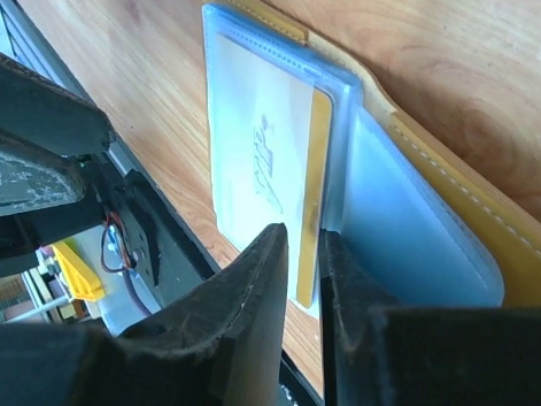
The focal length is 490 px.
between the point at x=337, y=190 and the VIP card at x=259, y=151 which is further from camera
Farther: the VIP card at x=259, y=151

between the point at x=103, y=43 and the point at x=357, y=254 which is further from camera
Farther: the point at x=103, y=43

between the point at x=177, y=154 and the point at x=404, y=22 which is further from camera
Farther: the point at x=177, y=154

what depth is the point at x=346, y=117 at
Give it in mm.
Looks like 126 millimeters.

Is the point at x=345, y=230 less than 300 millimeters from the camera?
yep

